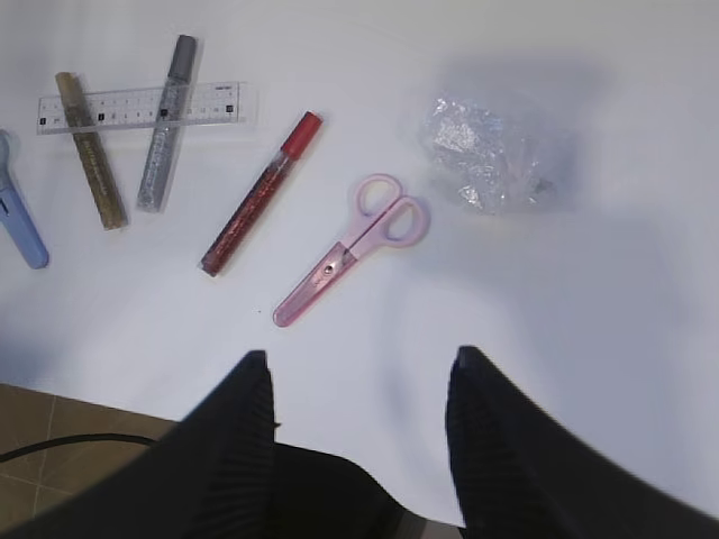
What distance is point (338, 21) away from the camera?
1.268ft

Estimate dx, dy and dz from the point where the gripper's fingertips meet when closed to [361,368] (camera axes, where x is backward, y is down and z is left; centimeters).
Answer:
(-23.3, 5.2, -0.1)

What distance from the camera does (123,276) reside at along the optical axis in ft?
1.32

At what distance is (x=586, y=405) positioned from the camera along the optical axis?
0.32 metres

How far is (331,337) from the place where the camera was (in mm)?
361

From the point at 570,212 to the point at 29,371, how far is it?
39.4 centimetres

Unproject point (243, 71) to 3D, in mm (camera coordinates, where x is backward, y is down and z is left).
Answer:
(-399, -127, 85)

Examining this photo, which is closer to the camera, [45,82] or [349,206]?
[349,206]

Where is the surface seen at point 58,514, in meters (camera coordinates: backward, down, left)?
(-0.063, 0.030, 0.034)

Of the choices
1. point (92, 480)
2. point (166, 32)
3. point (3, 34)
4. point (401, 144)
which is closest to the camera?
point (401, 144)

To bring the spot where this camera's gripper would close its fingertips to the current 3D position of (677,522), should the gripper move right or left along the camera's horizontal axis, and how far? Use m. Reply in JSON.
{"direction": "right", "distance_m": 0.036}

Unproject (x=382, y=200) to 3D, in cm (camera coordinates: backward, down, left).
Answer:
(-36.4, -3.2, -1.4)

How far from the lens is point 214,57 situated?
406 millimetres

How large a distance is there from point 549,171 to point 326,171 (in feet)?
0.47

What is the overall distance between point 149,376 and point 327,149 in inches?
7.90

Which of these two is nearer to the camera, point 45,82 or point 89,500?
point 89,500

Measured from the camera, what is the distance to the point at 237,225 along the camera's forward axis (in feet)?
1.22

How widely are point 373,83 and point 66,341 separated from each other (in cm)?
28.8

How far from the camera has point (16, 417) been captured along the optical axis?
131.3 cm

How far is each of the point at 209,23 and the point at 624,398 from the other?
375 millimetres

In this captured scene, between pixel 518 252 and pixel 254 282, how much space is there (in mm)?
175

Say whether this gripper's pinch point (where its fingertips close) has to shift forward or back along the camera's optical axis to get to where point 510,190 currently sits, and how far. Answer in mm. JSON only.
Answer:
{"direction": "forward", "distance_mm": 191}

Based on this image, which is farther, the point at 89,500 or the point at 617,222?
the point at 617,222

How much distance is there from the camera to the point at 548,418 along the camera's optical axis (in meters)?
0.09

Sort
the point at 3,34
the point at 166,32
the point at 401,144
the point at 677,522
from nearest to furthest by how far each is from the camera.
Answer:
the point at 677,522 → the point at 401,144 → the point at 166,32 → the point at 3,34

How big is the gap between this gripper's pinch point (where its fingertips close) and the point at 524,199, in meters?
0.22

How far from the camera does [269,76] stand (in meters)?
0.39
